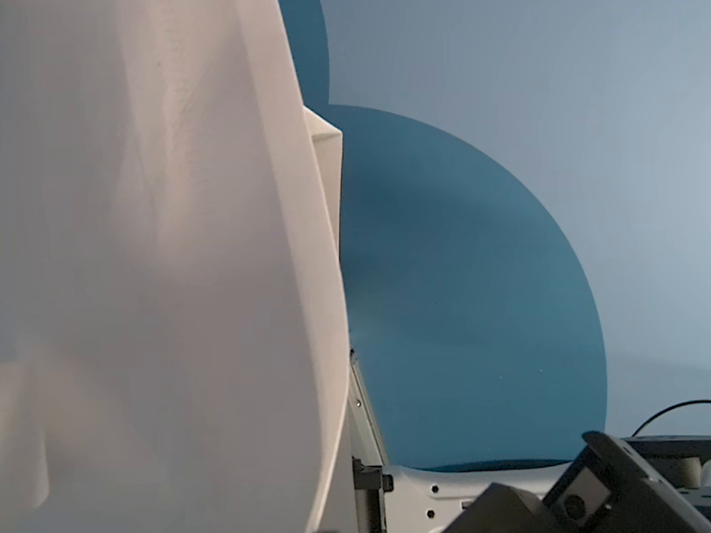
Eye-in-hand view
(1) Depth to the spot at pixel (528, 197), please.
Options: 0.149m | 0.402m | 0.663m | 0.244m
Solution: 0.663m
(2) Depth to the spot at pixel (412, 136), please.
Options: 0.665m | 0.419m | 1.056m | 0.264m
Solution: 0.665m
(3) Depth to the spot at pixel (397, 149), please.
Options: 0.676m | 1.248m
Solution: 0.676m
